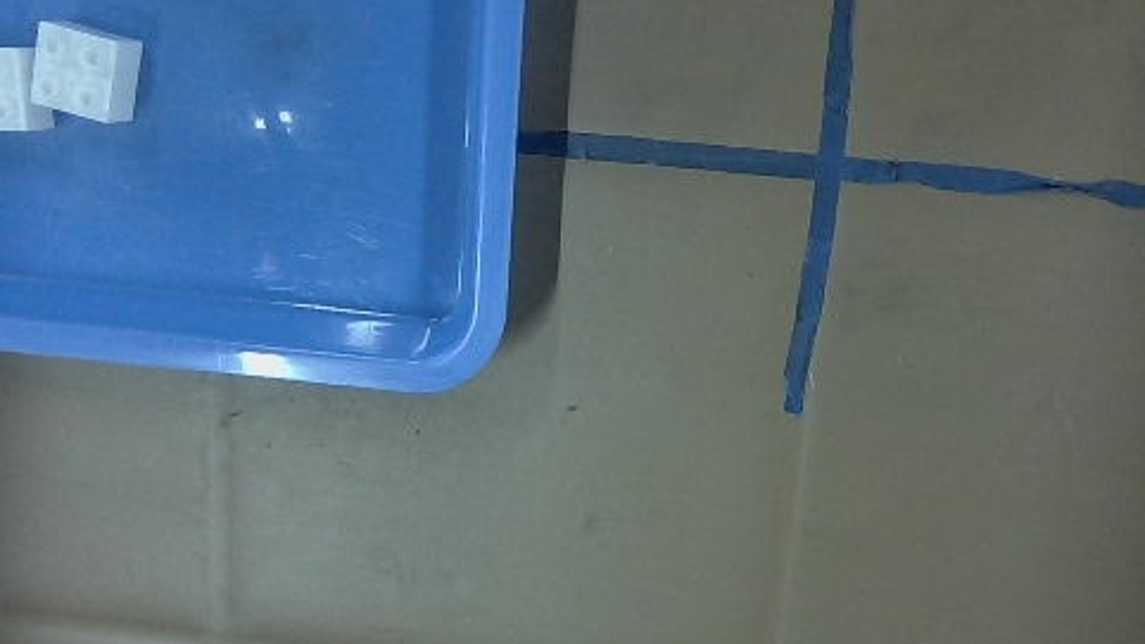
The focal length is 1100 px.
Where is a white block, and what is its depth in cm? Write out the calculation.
Location: (84, 65)
Edge pixels: (79, 114), (91, 29)
Apparent size = sqrt((91 - 79)**2 + (114 - 29)**2) = 86 px
Real size ~ 3.3 cm
Distance = focal length * real size / apparent size = 1100 * 3.3 / 86 = 42.2 cm
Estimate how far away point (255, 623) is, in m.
0.503
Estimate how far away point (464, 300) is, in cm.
44.8
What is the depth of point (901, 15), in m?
0.414
